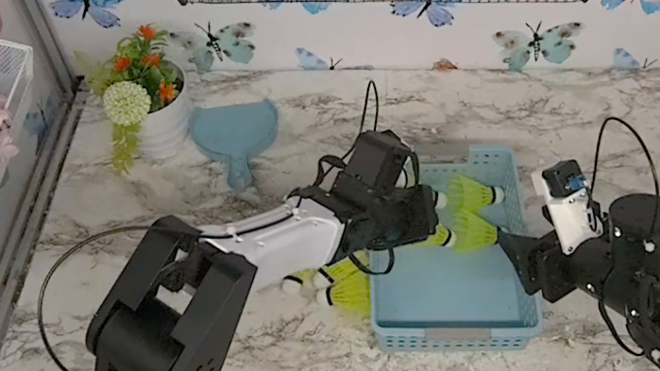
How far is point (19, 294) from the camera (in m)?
0.99
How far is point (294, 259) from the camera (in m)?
0.66
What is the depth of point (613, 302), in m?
0.69
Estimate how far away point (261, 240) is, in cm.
61.2
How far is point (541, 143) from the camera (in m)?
1.16
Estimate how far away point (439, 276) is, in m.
0.99
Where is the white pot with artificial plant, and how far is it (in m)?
(141, 90), 1.015 m
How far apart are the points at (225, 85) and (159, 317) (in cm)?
72.8
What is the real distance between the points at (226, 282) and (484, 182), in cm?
59.3
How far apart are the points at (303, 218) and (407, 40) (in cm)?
59.2
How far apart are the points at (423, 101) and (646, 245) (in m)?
0.62
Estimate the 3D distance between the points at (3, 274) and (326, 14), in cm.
63.4
